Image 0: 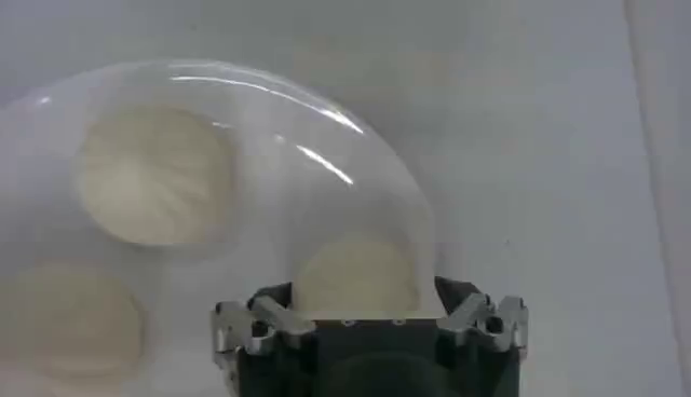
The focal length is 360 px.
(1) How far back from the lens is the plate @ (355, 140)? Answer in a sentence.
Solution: From the lens, the plate @ (355, 140) is about 237 millimetres away.
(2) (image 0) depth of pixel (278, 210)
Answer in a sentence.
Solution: Pixel (278, 210) is at a depth of 236 millimetres.
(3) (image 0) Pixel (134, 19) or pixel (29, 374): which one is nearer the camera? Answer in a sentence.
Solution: In the depth comparison of pixel (134, 19) and pixel (29, 374), the closer one is pixel (29, 374).
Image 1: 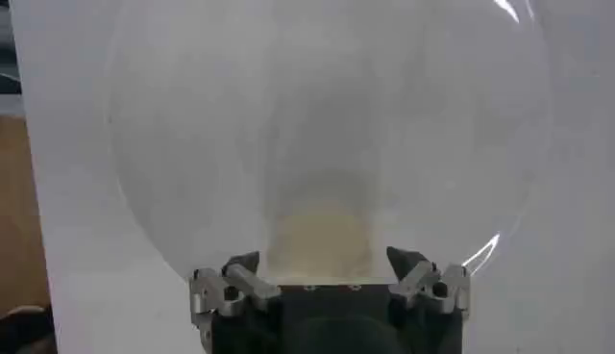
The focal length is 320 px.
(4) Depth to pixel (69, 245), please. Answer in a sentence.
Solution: The estimated depth of pixel (69, 245) from the camera is 237 millimetres.
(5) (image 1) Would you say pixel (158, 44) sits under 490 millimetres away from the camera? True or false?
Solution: True
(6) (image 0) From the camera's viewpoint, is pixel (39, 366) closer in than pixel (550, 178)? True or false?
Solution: True
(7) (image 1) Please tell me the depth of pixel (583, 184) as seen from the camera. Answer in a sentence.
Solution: Pixel (583, 184) lies at roughly 275 millimetres from the camera.
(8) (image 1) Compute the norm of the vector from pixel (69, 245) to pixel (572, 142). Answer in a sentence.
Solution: The real-world distance between pixel (69, 245) and pixel (572, 142) is approximately 413 millimetres.
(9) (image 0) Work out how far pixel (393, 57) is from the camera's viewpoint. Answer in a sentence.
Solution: The camera sees pixel (393, 57) at a depth of 275 millimetres.
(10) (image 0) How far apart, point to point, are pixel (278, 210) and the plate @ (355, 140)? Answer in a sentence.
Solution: Pixel (278, 210) and the plate @ (355, 140) are 68 millimetres apart.
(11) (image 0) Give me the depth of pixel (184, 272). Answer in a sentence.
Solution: The camera is separated from pixel (184, 272) by 219 millimetres.
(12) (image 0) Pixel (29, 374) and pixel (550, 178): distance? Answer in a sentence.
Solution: Pixel (29, 374) and pixel (550, 178) sit about 365 millimetres from each other.
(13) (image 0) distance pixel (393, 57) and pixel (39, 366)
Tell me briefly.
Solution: Straight-line distance, pixel (393, 57) to pixel (39, 366): 294 millimetres.
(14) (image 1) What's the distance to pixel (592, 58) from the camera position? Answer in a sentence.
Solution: The camera is separated from pixel (592, 58) by 257 millimetres.
